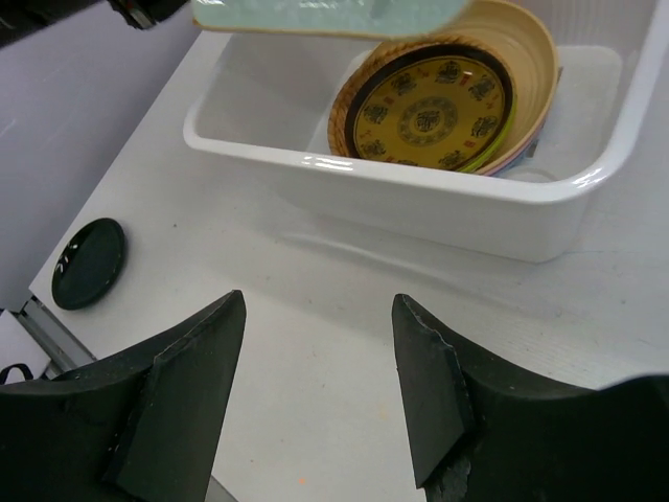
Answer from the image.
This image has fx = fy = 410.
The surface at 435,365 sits 9 cm from the camera.
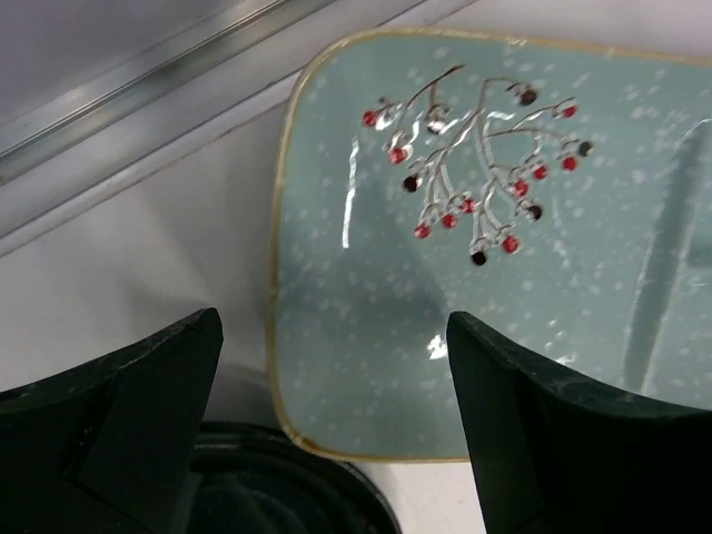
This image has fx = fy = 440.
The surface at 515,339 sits 17 cm from the camera.
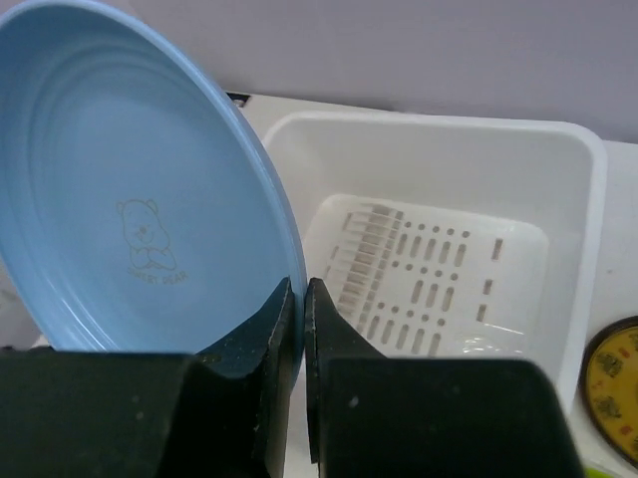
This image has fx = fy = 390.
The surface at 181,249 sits 19 cm from the camera.
